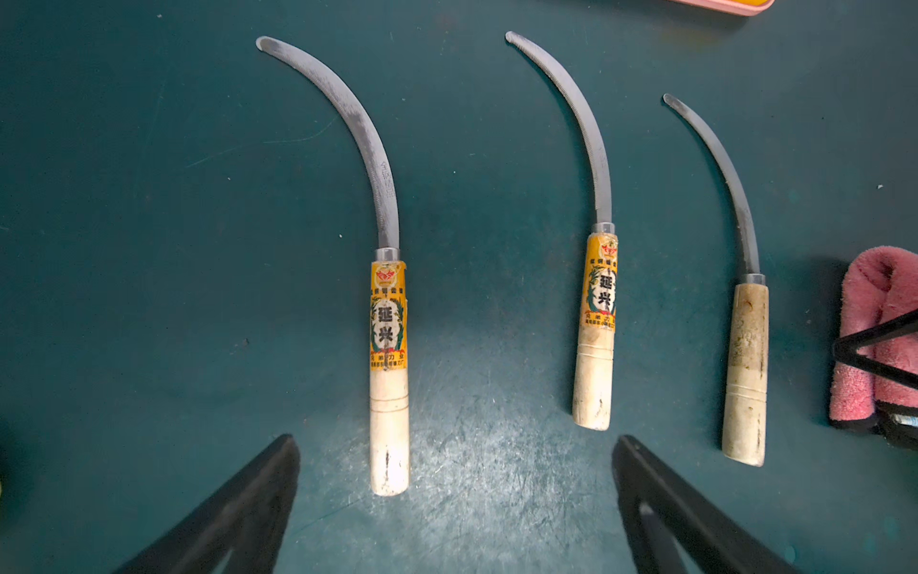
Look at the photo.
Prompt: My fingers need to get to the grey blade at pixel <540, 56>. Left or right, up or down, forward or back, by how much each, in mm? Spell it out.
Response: right by sixty-six millimetres, up by one hundred twenty-one millimetres, forward by two hundred thirty-five millimetres

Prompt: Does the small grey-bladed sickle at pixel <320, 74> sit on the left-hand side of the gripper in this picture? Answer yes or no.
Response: yes

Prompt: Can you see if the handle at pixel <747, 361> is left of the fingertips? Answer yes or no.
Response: no

